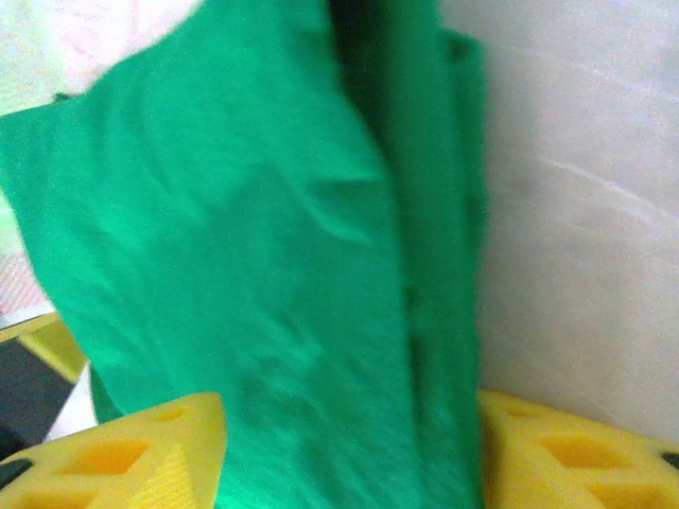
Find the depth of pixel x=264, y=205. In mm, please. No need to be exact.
around 101 millimetres
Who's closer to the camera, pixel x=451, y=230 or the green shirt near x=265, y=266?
pixel x=451, y=230
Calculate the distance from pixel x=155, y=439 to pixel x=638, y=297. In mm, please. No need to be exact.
around 82 millimetres
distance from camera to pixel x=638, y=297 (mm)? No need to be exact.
around 65 millimetres
